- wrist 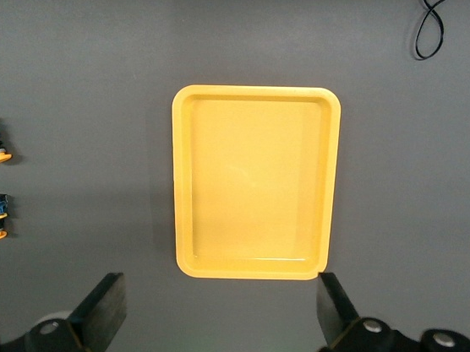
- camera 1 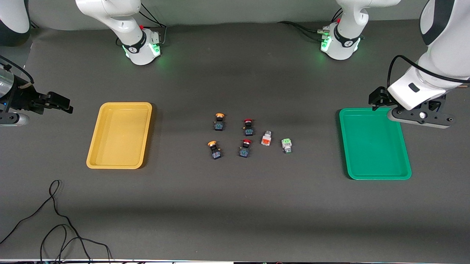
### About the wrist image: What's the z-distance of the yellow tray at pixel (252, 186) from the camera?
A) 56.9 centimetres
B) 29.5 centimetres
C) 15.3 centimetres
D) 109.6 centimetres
A)

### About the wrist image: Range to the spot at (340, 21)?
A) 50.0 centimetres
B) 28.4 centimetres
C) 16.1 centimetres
A)

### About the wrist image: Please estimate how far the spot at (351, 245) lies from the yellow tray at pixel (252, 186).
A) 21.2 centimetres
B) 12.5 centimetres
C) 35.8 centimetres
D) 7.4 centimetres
A)

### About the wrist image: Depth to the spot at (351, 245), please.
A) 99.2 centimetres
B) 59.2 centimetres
B)

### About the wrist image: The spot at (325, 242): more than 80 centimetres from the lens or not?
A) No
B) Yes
A)

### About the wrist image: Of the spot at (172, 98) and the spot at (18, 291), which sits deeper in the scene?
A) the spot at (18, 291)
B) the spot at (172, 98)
A)

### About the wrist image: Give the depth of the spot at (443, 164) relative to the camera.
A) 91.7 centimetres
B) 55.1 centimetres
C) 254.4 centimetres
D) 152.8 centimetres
B)

